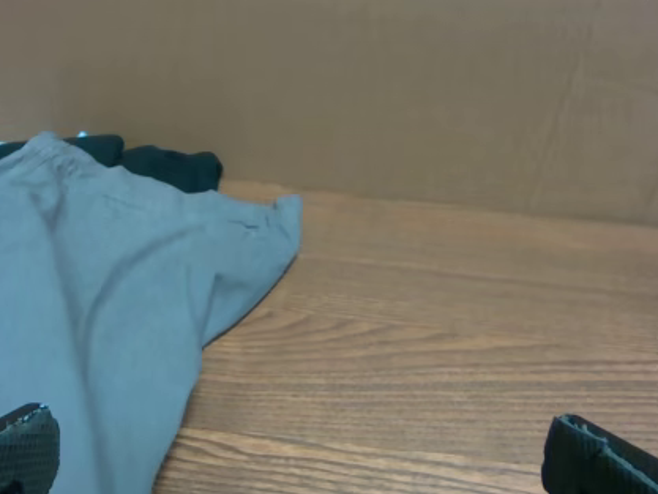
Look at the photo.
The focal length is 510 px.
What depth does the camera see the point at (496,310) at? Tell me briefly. Close to 43.7 cm.
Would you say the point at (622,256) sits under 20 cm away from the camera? Nope
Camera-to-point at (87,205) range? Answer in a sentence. I'd say 44.2 cm.
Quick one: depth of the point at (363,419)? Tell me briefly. Roughly 31.5 cm.
